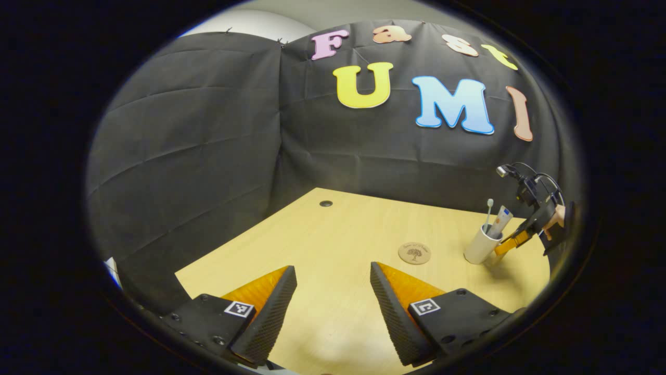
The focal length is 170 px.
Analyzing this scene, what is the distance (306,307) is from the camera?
0.281 metres

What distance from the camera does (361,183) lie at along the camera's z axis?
934 mm

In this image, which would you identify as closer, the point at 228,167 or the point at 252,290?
the point at 252,290

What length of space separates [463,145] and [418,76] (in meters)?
0.462

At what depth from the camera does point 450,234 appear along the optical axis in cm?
49.2

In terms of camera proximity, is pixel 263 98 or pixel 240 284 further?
pixel 263 98

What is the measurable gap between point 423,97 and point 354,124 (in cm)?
42.1

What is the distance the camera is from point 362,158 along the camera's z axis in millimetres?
884

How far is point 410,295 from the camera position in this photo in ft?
0.265

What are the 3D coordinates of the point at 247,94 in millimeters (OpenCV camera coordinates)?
(-553, -703, 790)

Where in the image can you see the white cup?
(481, 246)

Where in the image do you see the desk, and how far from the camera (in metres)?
(343, 228), 0.591 metres

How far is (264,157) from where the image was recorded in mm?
1055

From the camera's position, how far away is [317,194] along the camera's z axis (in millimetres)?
922

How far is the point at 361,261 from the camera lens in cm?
42.9

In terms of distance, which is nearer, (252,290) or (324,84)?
(252,290)

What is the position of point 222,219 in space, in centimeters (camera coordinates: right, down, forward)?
(-68.6, 20.0, 85.4)

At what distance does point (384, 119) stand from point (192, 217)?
1203 mm

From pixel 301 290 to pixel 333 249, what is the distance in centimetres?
18.8
